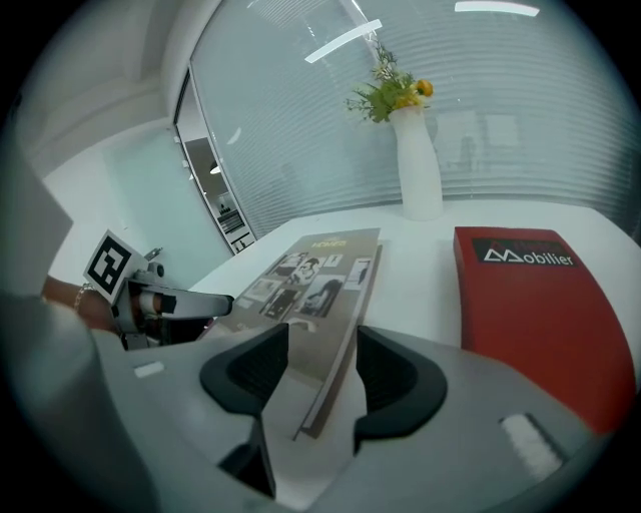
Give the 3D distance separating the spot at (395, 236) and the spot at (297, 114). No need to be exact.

57 cm

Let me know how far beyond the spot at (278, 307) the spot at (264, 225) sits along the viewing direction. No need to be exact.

83 cm

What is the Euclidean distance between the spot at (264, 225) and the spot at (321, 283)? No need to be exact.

93 cm

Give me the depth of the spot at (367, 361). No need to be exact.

7 cm

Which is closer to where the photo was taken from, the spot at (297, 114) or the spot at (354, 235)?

The spot at (354, 235)

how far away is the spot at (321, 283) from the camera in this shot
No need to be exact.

15 cm

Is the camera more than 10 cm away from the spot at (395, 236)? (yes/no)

Yes

